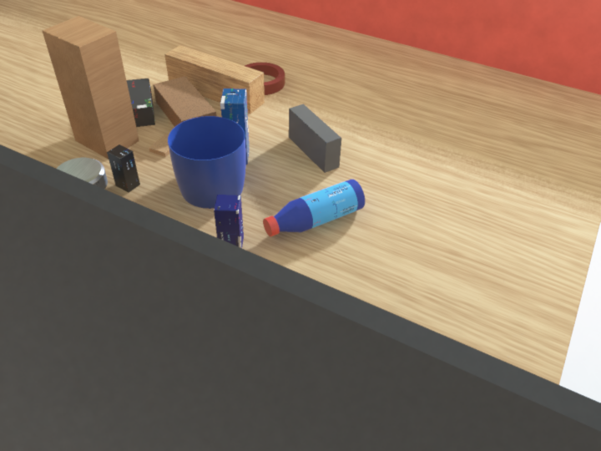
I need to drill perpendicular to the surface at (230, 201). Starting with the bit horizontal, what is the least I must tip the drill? 90°
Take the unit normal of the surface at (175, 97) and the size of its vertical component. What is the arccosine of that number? 0°
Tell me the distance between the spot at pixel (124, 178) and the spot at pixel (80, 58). 201 mm
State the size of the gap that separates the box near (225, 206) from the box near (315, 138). 213 mm
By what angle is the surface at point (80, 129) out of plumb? 0°
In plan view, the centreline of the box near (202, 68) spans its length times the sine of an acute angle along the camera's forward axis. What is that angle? 31°
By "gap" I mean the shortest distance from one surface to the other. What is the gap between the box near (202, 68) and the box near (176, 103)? 10 mm
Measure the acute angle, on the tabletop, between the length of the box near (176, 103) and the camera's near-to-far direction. 31°
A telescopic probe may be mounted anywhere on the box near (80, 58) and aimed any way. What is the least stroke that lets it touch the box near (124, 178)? 70 mm
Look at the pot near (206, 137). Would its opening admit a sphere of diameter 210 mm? No
